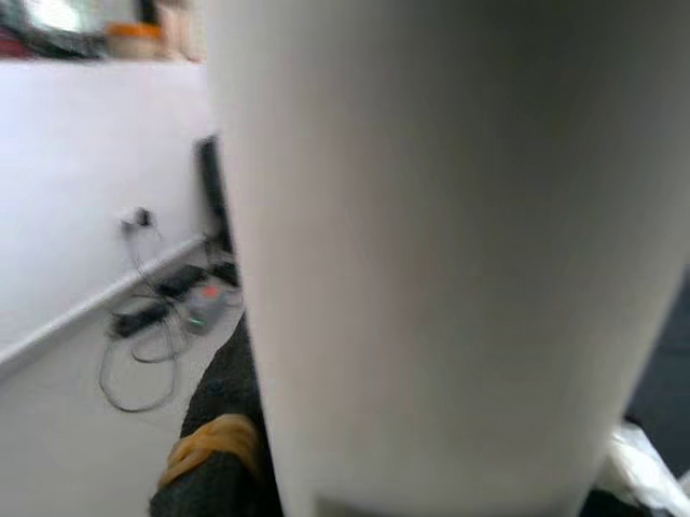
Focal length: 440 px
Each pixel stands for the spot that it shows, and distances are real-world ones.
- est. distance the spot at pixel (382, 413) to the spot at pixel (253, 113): 4 cm
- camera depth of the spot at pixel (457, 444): 6 cm
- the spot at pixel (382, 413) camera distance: 6 cm
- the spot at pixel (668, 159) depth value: 5 cm
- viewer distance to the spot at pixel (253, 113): 6 cm
